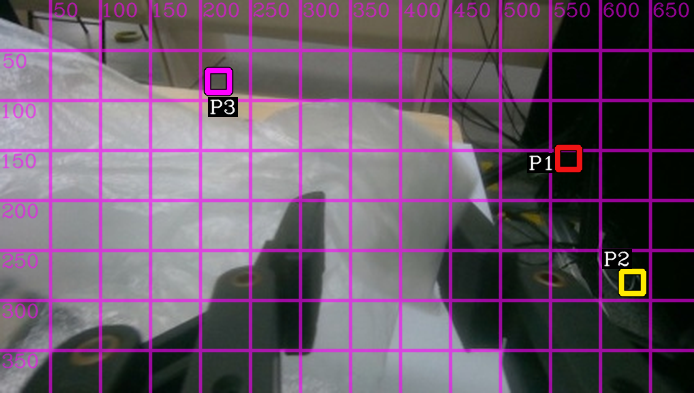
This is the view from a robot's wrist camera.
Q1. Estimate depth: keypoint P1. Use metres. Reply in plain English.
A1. 1.11 m, roughly.

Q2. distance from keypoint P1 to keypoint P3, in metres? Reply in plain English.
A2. That's roughly 1.69 m.

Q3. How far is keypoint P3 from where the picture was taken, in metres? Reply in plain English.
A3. Maybe 1.92 m.

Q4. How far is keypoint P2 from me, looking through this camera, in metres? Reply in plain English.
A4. Close to 1.05 m.

